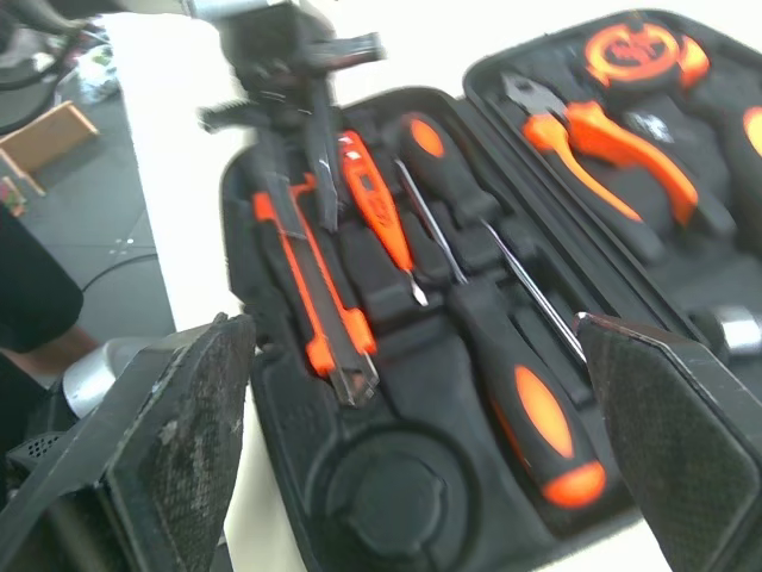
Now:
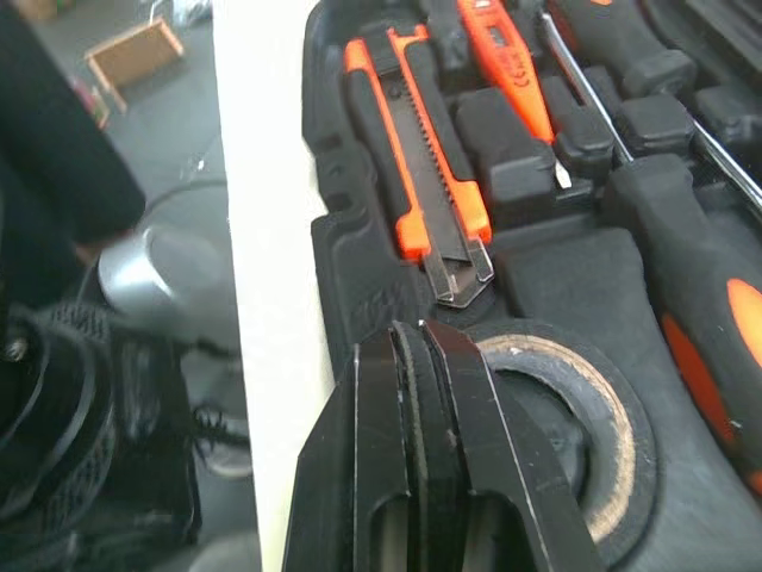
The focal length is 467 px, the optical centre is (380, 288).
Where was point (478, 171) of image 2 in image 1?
[360, 298]
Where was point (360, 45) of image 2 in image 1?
[265, 198]
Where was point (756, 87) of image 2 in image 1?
[535, 218]
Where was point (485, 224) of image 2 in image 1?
[368, 341]
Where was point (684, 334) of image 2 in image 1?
[498, 404]
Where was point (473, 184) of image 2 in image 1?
[357, 310]
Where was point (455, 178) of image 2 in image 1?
[344, 308]
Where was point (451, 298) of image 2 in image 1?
[351, 400]
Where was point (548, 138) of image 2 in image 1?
[407, 266]
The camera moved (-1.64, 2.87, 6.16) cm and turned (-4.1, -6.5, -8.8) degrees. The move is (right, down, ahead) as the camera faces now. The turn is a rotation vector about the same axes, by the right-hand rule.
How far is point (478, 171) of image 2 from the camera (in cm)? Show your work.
In image 1: (360, 298)
Lens distortion: small
Without the rotation = (360, 298) rotated by (4.1, 6.5, 8.8) degrees = (414, 266)
Shift in y = 266 - 171 = 95 px
Pixels from centre = 266 - 288 = -22 px
Depth = (focal length × move down - pixels from centre × move ahead) / shift = (467 × 2.87 - (-22) × 6.16) / 95 = (1340.29 - (-135.52)) / 95 = 1475.81 / 95 = 15.5 cm
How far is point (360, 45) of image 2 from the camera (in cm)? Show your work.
In image 1: (265, 198)
Lens distortion: small
Without the rotation = (265, 198) rotated by (4.1, 6.5, 8.8) degrees = (336, 152)
Shift in y = 152 - 45 = 107 px
Pixels from centre = 152 - 288 = -136 px
Depth = (focal length × move down - pixels from centre × move ahead) / shift = (467 × 2.87 - (-136) × 6.16) / 107 = (1340.29 - (-837.76)) / 107 = 2178.05 / 107 = 20.4 cm
